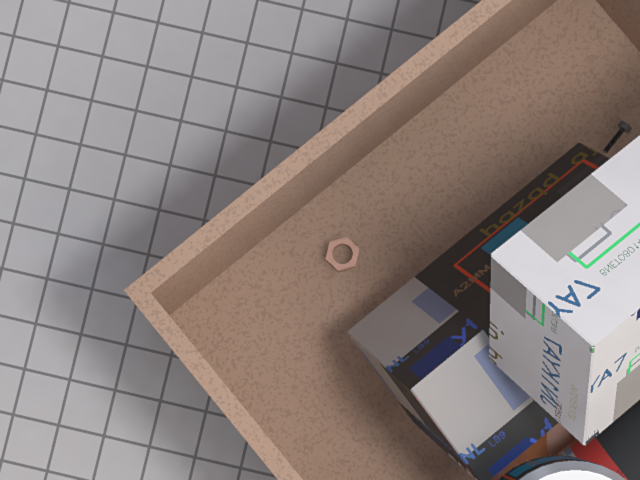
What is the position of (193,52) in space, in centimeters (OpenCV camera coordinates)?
(-6.8, -10.0, 126.7)

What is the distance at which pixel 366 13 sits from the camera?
1268 mm

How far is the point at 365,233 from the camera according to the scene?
1.251 metres

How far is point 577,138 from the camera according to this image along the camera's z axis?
1.256 meters

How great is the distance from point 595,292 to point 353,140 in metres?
0.189

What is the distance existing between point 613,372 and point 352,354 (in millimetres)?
218

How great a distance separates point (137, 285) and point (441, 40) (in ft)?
0.616

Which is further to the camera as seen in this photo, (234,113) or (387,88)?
(234,113)

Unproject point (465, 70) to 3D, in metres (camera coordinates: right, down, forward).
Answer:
(0.076, -0.089, 1.245)

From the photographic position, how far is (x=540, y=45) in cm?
126.2

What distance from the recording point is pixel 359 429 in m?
1.238

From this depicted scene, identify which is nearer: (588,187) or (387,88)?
(588,187)

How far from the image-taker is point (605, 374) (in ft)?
3.449

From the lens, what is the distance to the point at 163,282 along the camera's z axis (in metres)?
1.131

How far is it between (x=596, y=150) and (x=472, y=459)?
206mm

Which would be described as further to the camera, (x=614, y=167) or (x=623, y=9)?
(x=623, y=9)

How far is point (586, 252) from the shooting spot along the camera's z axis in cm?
104.4
